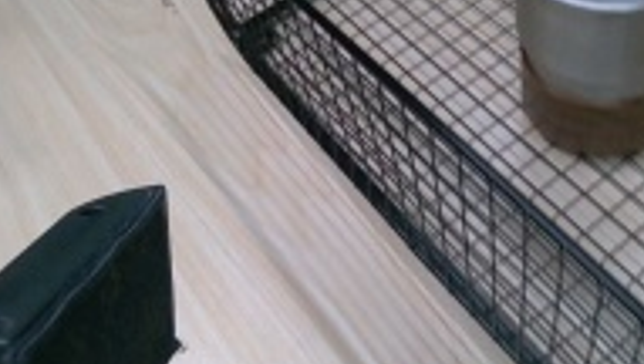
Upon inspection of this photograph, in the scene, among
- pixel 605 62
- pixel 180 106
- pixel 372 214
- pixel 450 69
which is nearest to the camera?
pixel 605 62

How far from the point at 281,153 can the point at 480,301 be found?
12.1 cm

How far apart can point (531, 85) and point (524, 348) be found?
0.10 metres

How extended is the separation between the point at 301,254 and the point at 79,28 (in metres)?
0.21

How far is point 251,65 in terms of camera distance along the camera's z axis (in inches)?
14.72

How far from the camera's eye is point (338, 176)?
0.33 meters

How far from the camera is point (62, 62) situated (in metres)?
0.42

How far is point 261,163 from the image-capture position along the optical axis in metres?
0.34

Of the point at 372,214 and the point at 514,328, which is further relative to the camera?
the point at 372,214

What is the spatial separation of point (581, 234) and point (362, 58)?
121mm

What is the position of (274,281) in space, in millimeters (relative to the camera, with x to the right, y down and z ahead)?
(-19, 41, 305)

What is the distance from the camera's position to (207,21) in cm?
40.9

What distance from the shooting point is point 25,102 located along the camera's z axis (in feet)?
1.32

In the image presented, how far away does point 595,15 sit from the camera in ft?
0.75

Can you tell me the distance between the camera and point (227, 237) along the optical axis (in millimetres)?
323

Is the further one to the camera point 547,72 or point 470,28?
point 470,28

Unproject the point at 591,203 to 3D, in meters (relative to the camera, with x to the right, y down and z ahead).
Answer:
(0.109, 0.009, 0.287)
